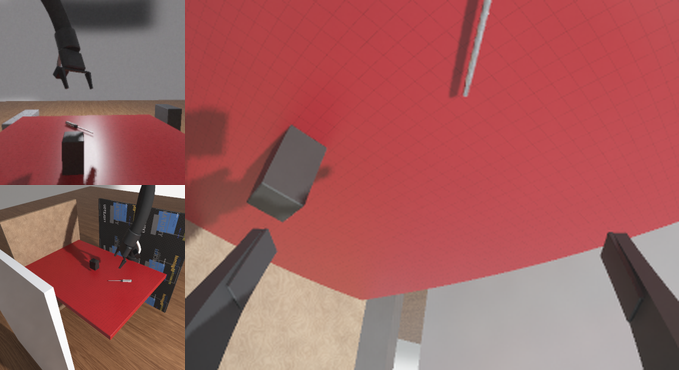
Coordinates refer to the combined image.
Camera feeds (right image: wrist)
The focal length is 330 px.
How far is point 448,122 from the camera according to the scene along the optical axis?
228 millimetres

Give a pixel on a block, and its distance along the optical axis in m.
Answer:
(287, 175), 0.231 m

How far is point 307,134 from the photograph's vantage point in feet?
0.841

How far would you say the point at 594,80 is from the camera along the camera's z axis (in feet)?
0.584

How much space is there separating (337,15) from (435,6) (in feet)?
0.187

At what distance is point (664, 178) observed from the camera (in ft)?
0.780

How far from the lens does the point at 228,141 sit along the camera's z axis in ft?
0.910

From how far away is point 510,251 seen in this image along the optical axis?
1.260ft

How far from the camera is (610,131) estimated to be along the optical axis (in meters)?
0.209

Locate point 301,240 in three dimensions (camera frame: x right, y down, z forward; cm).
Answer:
(-18.5, 7.7, 44.2)

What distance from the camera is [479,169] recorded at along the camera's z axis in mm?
265

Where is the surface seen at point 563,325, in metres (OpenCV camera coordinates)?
(0.233, 0.254, 0.526)
